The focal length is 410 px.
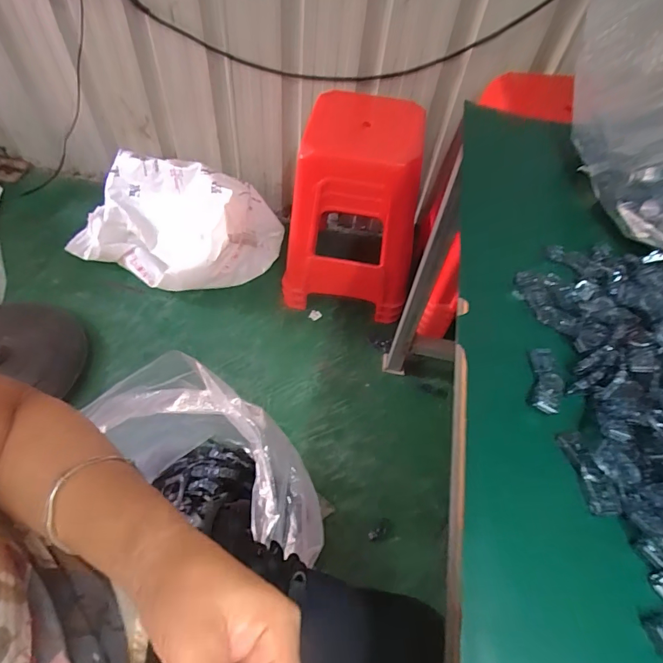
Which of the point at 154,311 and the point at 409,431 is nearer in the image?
the point at 409,431

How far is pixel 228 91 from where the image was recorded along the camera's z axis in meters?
1.460

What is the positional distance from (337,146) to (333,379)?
60.7 cm

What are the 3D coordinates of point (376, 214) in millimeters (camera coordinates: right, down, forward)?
(111, -292, 1033)

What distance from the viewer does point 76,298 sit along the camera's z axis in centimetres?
138.1

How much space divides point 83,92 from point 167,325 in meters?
0.987

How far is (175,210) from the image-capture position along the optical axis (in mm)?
1389

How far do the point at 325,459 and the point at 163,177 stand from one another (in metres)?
1.085

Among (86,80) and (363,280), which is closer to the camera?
(363,280)

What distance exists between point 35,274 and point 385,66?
4.201 ft

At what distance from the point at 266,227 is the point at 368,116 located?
555 millimetres

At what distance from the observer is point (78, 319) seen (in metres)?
1.325

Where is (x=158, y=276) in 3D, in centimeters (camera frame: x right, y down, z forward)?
(-54.5, -17.4, 130.6)

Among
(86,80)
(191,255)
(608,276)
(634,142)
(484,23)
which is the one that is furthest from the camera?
(86,80)

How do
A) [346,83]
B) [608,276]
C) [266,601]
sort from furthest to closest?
1. [346,83]
2. [608,276]
3. [266,601]

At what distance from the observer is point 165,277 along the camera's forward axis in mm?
1276

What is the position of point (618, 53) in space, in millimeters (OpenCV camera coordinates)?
(397, -384, 572)

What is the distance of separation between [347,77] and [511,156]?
729 mm

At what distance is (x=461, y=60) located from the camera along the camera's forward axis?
3.353 feet

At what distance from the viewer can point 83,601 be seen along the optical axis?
299 millimetres

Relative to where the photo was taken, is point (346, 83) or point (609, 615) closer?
point (609, 615)

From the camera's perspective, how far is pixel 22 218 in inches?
59.39

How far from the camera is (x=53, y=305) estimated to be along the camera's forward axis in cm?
136.6
